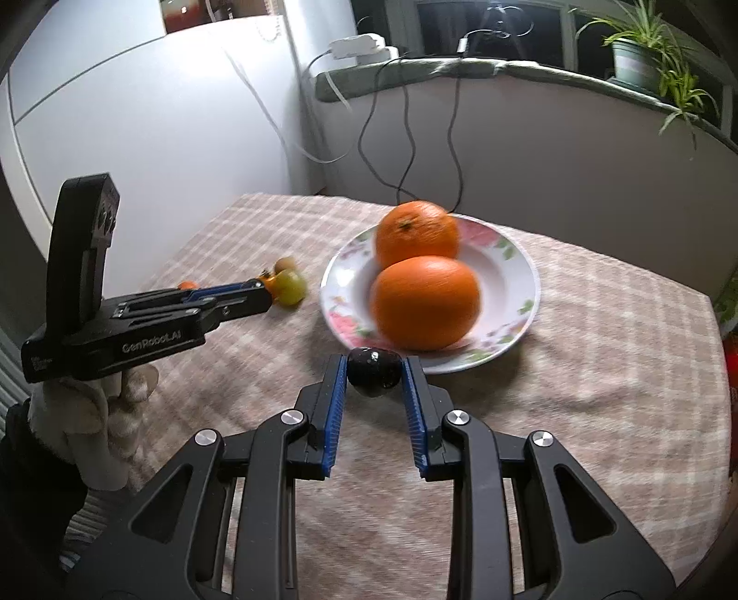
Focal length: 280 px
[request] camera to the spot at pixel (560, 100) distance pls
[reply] 33.6 cm
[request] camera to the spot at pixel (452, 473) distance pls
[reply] 6.5 cm
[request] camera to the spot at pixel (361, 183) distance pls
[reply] 69.4 cm
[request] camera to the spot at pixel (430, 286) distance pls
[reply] 17.1 cm
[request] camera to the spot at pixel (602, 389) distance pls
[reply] 15.4 cm
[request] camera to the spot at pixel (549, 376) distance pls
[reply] 17.5 cm
